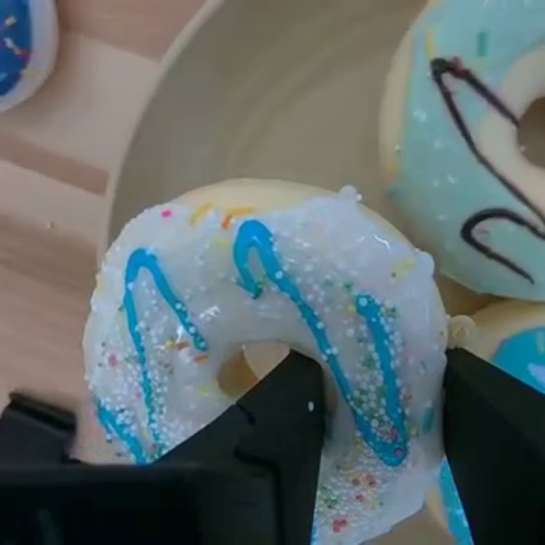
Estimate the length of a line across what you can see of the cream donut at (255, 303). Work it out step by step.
Physical size ≈ 7.3 cm
Edges: (84, 354), (444, 367)
Size in the image = √((444 − 84)² + (367 − 354)²) = 360 px
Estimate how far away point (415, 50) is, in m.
0.10
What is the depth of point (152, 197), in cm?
13.2
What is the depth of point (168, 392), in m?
0.10
